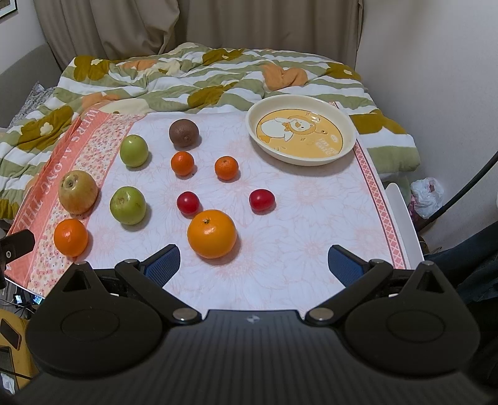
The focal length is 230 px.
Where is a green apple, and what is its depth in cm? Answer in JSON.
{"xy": [134, 150], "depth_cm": 34.7}
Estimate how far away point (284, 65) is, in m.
1.034
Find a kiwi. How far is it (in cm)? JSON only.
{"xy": [184, 132], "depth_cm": 37.7}
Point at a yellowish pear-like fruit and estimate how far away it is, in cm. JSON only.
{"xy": [77, 192], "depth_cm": 28.2}
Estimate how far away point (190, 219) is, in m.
0.312
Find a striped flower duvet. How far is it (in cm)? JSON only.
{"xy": [202, 75], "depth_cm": 96.9}
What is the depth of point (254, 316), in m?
0.056
